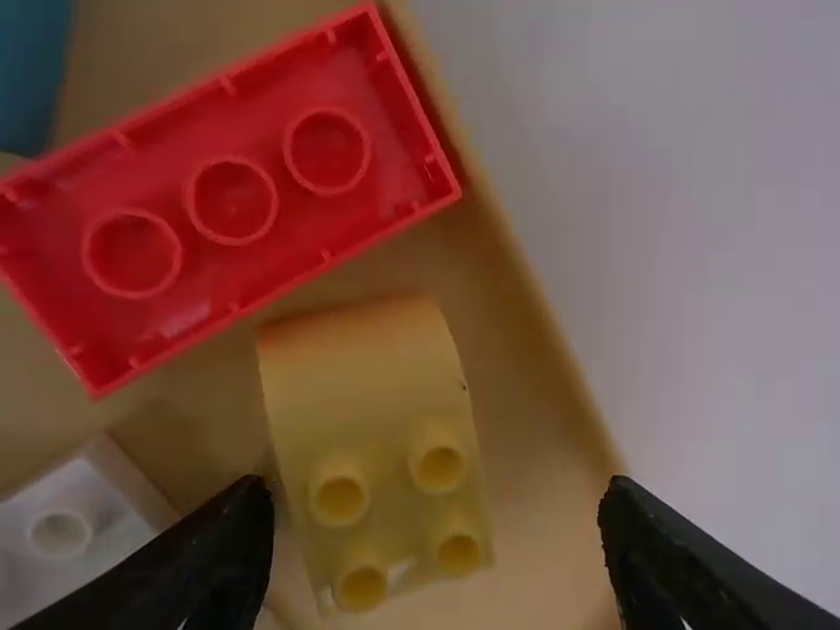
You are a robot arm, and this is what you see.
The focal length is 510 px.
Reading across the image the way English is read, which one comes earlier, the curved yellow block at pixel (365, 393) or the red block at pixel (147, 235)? the red block
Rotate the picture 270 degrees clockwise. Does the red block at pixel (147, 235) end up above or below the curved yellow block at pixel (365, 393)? below
